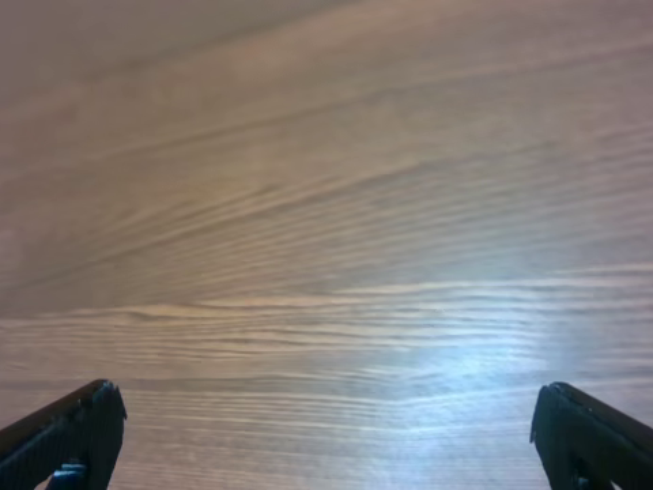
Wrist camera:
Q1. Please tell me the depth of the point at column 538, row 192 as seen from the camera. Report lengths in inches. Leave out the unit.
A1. 14.4

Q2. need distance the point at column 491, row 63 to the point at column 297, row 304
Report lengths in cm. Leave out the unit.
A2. 30.3

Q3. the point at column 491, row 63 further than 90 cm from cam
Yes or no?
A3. no

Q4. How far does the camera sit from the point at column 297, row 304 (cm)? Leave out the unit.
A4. 39.6

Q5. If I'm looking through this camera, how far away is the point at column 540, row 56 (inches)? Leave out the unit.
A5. 16.5

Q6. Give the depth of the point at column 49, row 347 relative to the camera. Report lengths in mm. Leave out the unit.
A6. 470

